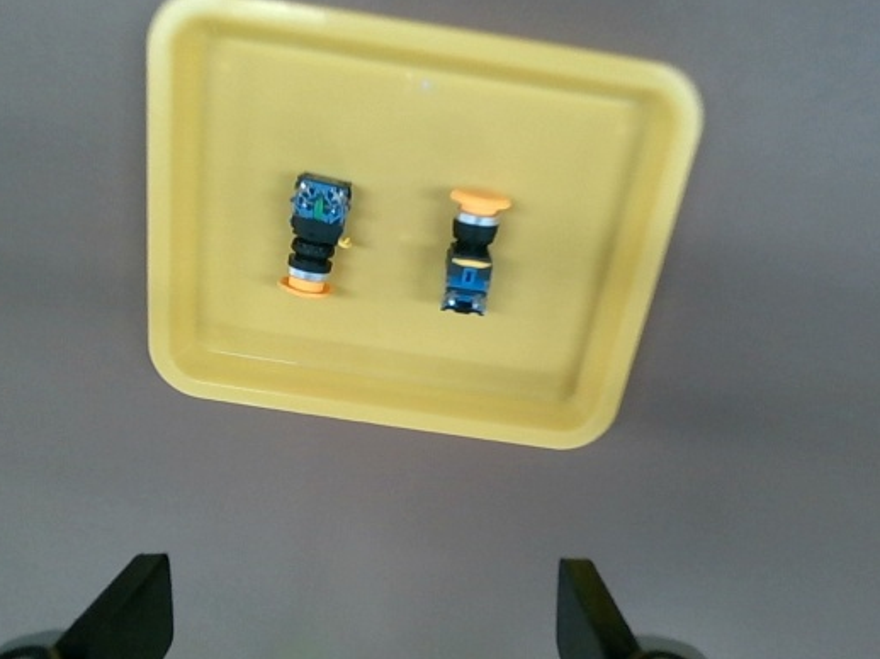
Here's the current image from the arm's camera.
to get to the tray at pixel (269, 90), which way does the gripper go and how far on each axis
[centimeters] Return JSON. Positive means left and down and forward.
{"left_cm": 8.0, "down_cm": -18.5, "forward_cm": 27.9}
